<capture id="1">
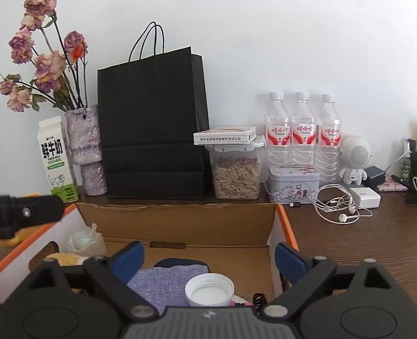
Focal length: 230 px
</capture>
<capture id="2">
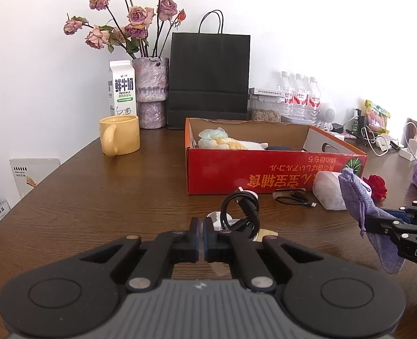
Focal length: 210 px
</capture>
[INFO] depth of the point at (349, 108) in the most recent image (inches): 30.3
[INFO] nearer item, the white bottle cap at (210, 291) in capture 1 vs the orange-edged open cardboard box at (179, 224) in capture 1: white bottle cap
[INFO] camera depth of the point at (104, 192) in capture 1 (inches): 22.5
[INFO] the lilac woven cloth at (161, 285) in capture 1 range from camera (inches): 7.6
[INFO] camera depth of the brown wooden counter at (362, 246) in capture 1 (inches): 10.9
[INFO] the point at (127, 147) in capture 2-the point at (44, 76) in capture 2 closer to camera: point at (127, 147) in capture 2
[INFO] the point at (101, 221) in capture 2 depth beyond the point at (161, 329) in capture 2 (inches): 7.6
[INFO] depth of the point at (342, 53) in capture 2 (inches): 26.4
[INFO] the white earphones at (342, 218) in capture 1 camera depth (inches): 13.6
